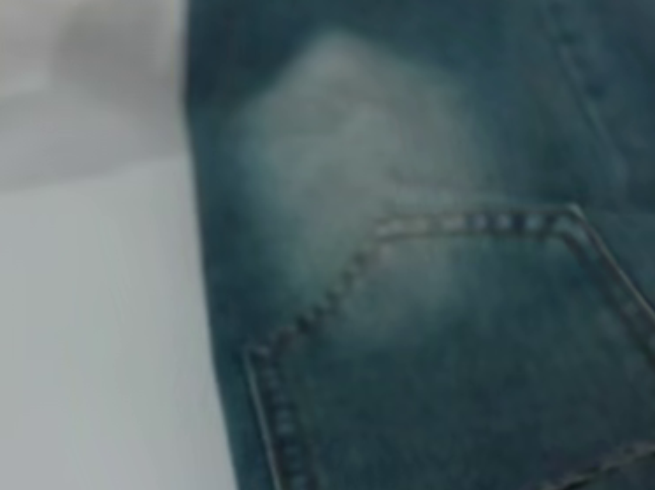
How far back from the lens is pixel column 171, row 253 in cm?
=> 43.4
How far back from the lens is pixel column 58, row 369 in cm?
=> 41.8
How far back from the lens is pixel column 264, row 241 in cm?
=> 42.0
How far back from the lens is pixel column 129, row 336 in cm?
=> 41.6
How far back from the lens is pixel column 116, row 424 in cm?
=> 39.3
How far back from the lens is pixel column 620, row 4 in cm?
=> 43.4
How far off is pixel column 264, row 241 from pixel column 58, row 369 in cm?
=> 9.6
Tell me if pixel column 496, row 60 is nearer to the camera than 69 cm. (Y/N)
=> Y.
